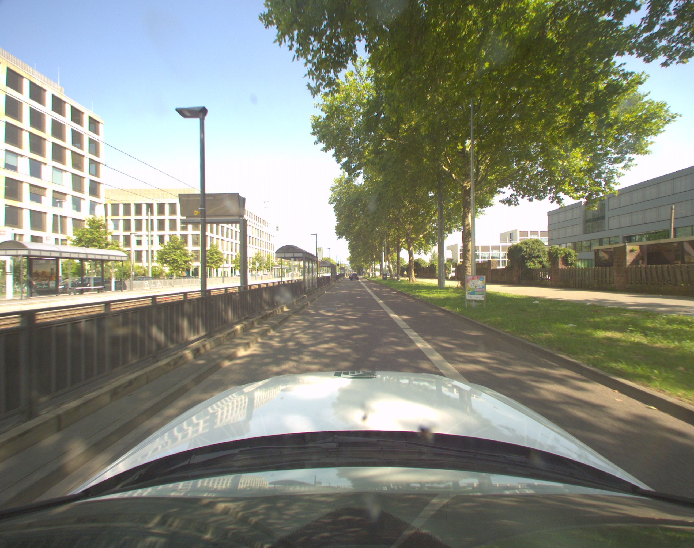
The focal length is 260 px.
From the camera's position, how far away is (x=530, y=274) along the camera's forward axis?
22.4 metres

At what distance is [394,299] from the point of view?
14.1 meters

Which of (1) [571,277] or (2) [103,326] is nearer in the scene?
(2) [103,326]

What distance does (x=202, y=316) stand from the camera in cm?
498

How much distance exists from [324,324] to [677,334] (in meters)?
7.96

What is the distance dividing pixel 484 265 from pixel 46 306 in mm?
35011

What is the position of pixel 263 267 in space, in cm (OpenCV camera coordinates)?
(-2710, -148, 7984)

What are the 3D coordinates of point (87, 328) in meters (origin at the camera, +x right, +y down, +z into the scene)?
(-5.84, 1.23, 5.73)

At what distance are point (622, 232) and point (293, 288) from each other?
2509 inches

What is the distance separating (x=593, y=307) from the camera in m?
9.28

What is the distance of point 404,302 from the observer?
12734mm

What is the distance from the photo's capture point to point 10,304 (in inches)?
435

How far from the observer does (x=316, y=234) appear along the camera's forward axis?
22286mm

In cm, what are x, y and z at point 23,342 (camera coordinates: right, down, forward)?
(-581, 123, 459)

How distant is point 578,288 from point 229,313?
2123cm

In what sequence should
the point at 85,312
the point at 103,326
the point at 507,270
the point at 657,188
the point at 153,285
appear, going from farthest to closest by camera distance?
the point at 657,188, the point at 507,270, the point at 153,285, the point at 85,312, the point at 103,326

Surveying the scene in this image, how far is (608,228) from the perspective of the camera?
50.2 m

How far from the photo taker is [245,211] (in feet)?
24.5

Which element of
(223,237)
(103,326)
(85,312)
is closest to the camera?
(103,326)

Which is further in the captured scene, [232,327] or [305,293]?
[305,293]

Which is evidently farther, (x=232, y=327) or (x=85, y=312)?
(x=85, y=312)

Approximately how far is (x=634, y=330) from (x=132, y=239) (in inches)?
3204

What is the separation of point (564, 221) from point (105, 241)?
8435 centimetres
